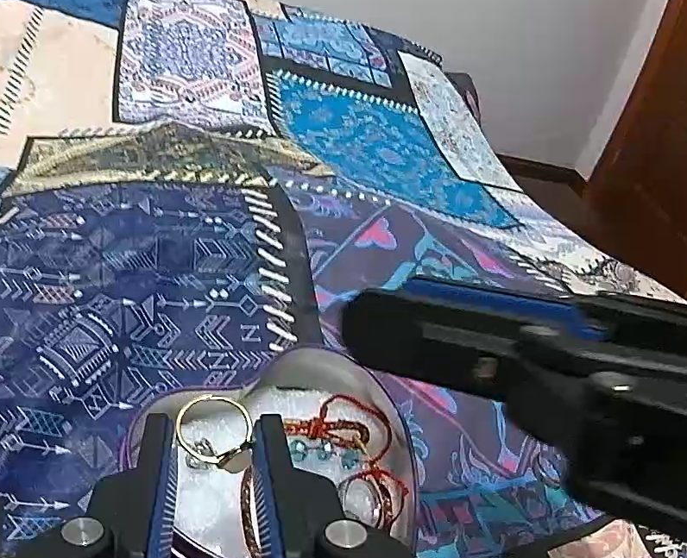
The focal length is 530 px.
From the lens, the spot at pixel (646, 484) is about 2.3 inches away.
How much farther the spot at pixel (234, 170) is than the spot at pixel (370, 547) from the camera: 9.3 inches.
Judging by eye, the spot at pixel (302, 339) is 9.4 inches from the camera.
The segment joining the spot at pixel (47, 241) and the spot at pixel (370, 547) has a length of 8.0 inches.
